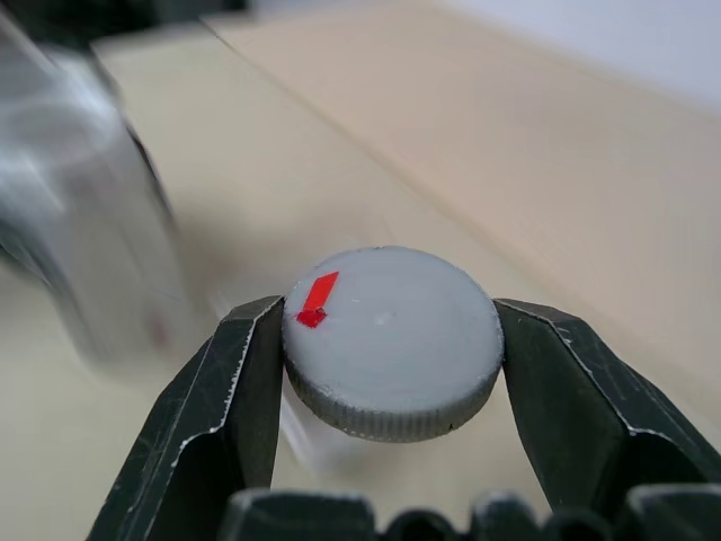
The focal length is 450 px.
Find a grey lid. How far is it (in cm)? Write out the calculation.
Location: (397, 363)
Endpoints: (284, 344), (503, 344)
Apparent span = 503 − 284 = 219 px
Real span ≈ 4.4 cm
Depth = focal length × real span / apparent span = 450 × 4.4 / 219 = 9.0 cm
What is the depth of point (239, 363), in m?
0.067
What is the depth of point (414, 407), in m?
0.078
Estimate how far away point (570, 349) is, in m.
0.069
